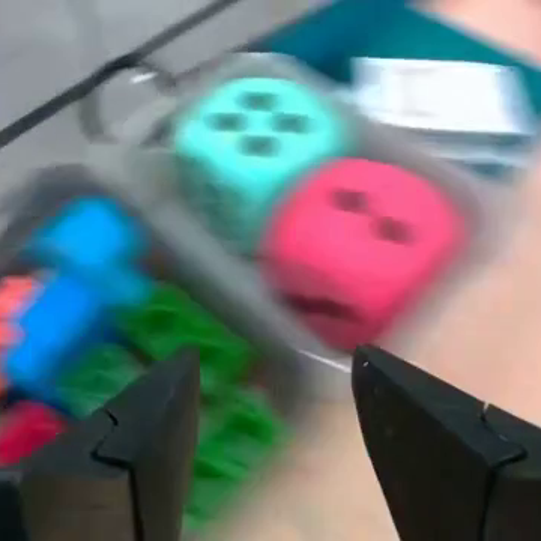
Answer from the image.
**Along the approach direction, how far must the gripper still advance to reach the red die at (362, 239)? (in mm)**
135 millimeters

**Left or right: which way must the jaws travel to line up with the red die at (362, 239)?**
right

